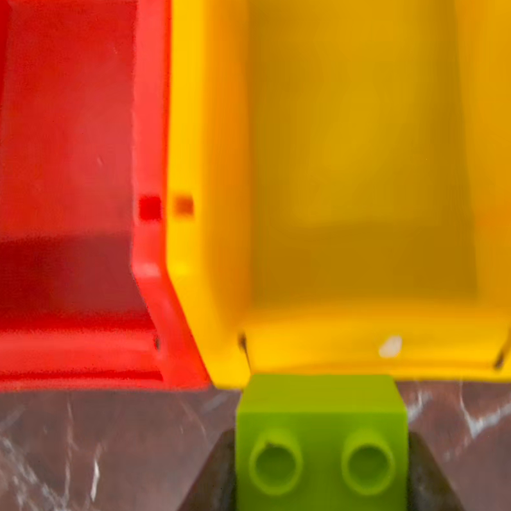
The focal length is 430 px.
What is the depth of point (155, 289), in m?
0.12
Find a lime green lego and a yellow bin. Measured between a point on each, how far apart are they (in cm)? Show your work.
Lime green lego: at (320, 429), depth ≈ 7.8 cm
Yellow bin: at (389, 214), depth ≈ 19.4 cm
Offset in the image plane ≈ 4.6 cm
Depth offset = 19.4 - 7.8 = 11.6 cm
Total distance = sqrt(offset in the image plane^2 + depth offset^2) = sqrt(4.6^2 + 11.6^2) = 12.5 cm
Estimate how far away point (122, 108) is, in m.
0.21
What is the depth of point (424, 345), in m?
0.15
